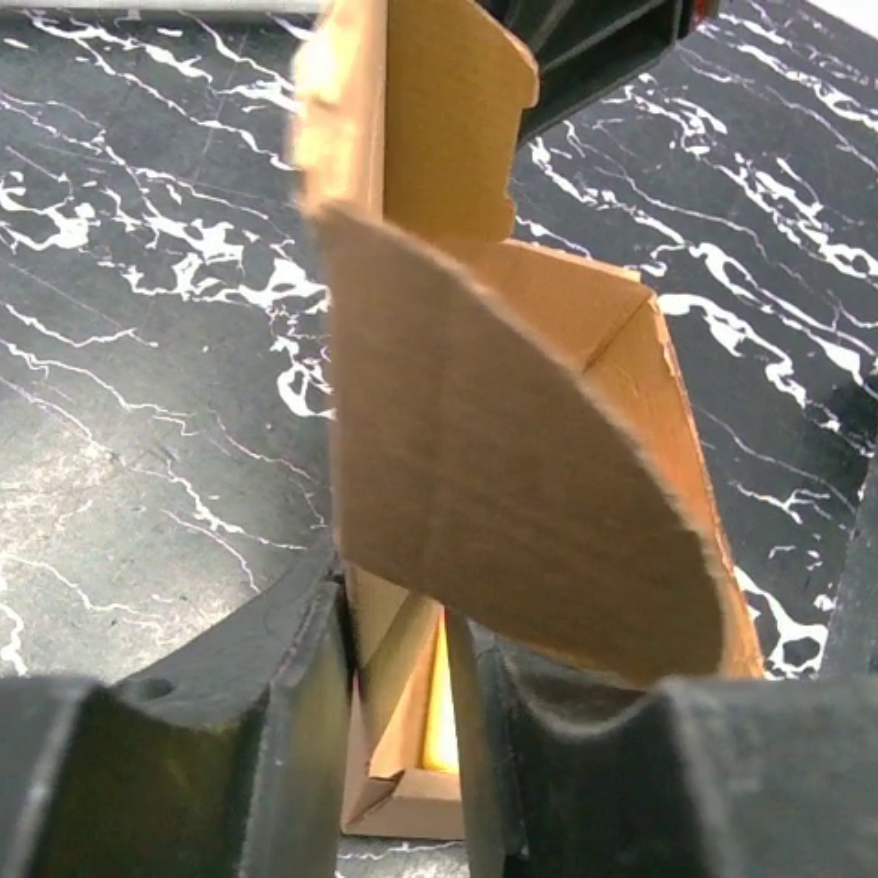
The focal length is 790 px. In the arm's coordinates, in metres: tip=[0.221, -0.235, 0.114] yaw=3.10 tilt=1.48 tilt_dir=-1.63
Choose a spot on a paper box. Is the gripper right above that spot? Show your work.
Paper box: pixel (525, 511)
Going straight down, the gripper lands at: (321, 696)
Gap right in the picture: about -0.003 m
Gap up in the picture: about -0.032 m (measured parallel to the ground, though from here the point appears above the landing spot)
Picture right, in the arm's axes = (cos(yaw), sin(yaw)) = (cos(3.10), sin(3.10)) = (-0.999, 0.042)
Picture up, in the arm's axes = (-sin(yaw), cos(yaw)) = (-0.042, -0.999)
Move = gap right * picture right + gap up * picture up = -0.003 * (-0.999, 0.042) + (-0.032) * (-0.042, -0.999) = (0.004, 0.032) m
Goal = tip + move = (0.221, -0.235) + (0.004, 0.032) = (0.225, -0.203) m
Length of the move = sqrt(0.004^2 + 0.032^2) = 0.032 m
Lined up (within 0.02 m)? 0.032 >= 0.02, so no
